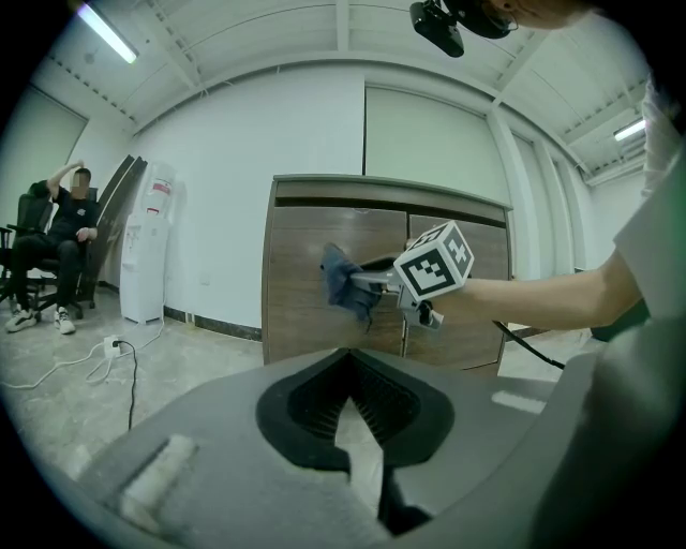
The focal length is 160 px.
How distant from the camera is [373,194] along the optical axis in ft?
1.296

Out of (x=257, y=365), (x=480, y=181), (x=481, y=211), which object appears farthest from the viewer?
(x=480, y=181)

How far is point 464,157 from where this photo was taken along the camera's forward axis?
3.572 ft

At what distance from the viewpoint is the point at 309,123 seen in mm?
954

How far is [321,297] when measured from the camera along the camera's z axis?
393 millimetres

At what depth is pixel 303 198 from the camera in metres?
0.399

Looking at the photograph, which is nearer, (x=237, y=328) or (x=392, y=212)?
(x=392, y=212)

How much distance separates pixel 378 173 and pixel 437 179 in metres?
0.495

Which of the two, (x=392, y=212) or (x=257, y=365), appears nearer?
(x=392, y=212)

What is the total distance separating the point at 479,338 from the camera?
1.241ft

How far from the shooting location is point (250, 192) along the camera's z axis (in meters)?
0.939

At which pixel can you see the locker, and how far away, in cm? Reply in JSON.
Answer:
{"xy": [310, 268], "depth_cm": 39.4}

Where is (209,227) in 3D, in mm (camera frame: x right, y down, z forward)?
(-950, -305, 932)

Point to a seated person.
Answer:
(48, 253)

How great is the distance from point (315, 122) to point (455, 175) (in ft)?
3.965

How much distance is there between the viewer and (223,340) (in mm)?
831

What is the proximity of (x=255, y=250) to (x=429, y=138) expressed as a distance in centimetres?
170.0

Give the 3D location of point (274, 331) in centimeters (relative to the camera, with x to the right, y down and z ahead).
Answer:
(-17.9, 16.1, 39.0)

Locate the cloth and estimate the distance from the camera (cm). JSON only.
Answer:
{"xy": [345, 283], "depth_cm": 30.5}

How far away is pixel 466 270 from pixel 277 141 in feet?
4.571
